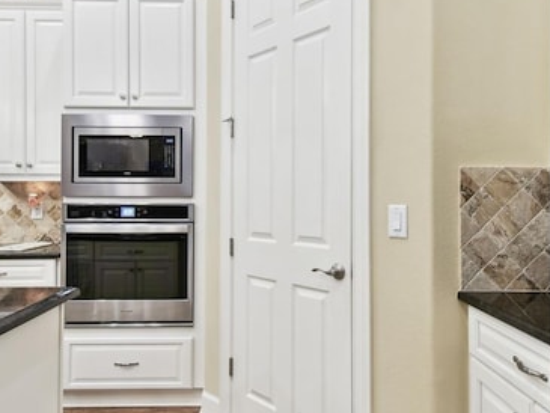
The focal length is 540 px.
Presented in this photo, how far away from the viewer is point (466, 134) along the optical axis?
6.00 feet

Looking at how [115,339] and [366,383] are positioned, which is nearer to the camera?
[366,383]

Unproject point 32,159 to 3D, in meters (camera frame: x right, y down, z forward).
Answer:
(-1.47, -0.29, 3.24)

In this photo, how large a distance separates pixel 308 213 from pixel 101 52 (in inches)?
65.6

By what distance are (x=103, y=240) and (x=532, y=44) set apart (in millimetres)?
2341

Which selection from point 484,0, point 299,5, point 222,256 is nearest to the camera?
point 484,0

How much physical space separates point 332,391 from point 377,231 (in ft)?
2.25

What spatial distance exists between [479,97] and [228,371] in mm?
1779

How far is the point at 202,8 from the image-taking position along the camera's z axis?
10.1 ft

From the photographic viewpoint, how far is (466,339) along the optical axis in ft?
6.04

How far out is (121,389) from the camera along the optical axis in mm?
3118

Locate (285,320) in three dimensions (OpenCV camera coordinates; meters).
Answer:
(0.05, 0.50, 2.41)

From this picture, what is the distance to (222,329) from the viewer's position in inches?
109

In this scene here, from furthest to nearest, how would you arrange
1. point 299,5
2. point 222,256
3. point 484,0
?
1. point 222,256
2. point 299,5
3. point 484,0

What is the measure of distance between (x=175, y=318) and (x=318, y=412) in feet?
3.72

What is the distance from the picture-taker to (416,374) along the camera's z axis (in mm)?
1894

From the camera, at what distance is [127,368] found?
3077 mm

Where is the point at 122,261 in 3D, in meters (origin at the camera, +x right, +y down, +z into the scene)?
(-0.86, 0.31, 3.06)

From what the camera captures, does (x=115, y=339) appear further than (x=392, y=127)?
Yes

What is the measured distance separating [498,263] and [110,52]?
2.36m

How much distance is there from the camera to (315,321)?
226cm

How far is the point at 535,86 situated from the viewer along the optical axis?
1.85 meters

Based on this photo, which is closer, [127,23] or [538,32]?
[538,32]
